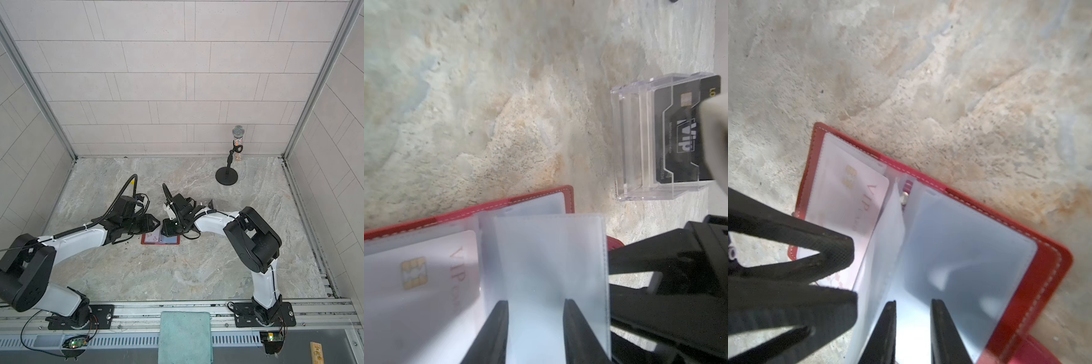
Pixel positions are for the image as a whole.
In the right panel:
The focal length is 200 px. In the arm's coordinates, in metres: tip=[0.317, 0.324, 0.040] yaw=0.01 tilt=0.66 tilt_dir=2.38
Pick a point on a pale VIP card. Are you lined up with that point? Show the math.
Pale VIP card: at (849, 202)
Spot straight below the gripper: (928, 294)
Offset right in the image ≈ -0.060 m
Offset up in the image ≈ 0.047 m
Image right, in the arm's axes = (cos(yaw), sin(yaw)) = (cos(0.01), sin(0.01)) = (1.000, 0.010)
Image up, in the arm's axes = (-sin(yaw), cos(yaw)) = (-0.010, 1.000)
Move = offset right · image right + offset up · image up = -0.060 · (1.000, 0.010) + 0.047 · (-0.010, 1.000) = (-0.060, 0.046) m
Goal = tip + move = (0.317, 0.324) + (-0.060, 0.046) = (0.257, 0.370) m
Distance to move = √((-0.060)² + 0.046²) = 0.076 m
Lined up (within 0.02 m)? 0.076 ≥ 0.02, so no
